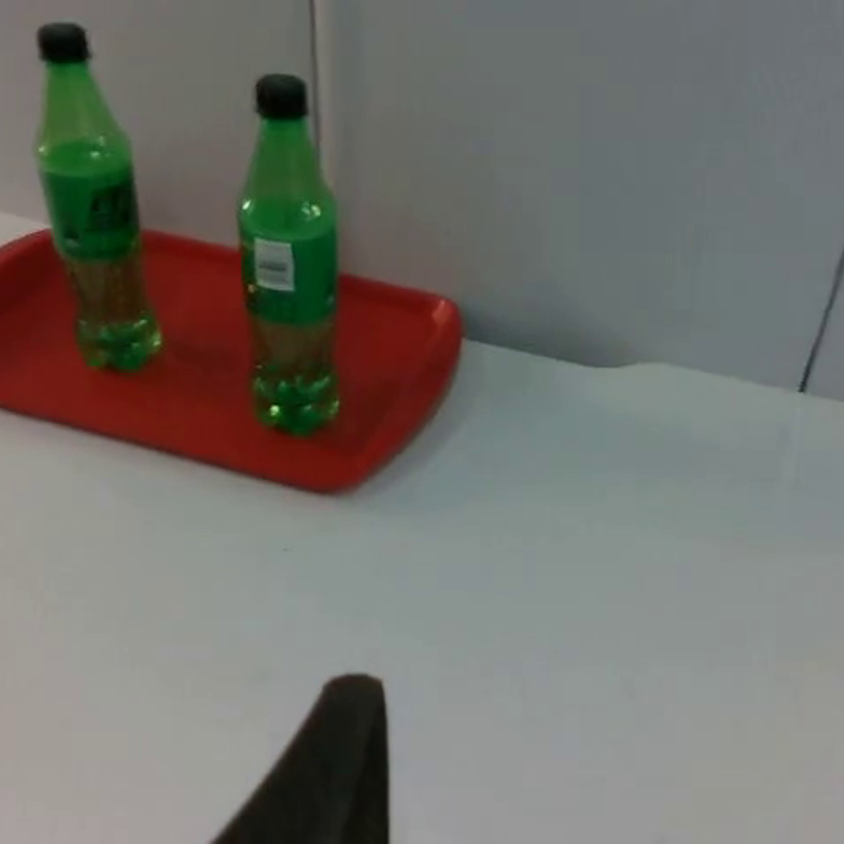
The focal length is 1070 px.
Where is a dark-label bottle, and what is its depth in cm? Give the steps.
Location: (90, 211)
Opposite edges: (46, 205), (134, 189)
Apparent size = sqrt((134 - 46)^2 + (205 - 189)^2) = 89 px
Real size: about 5.8 cm
Depth = focal length * real size / apparent size = 1070 * 5.8 / 89 = 69.7 cm
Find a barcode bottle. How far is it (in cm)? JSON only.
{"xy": [289, 264], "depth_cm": 67.0}
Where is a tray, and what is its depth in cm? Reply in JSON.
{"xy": [192, 405], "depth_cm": 76.7}
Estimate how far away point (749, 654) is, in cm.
61.9
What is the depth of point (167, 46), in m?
0.82
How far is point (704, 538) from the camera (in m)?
0.69
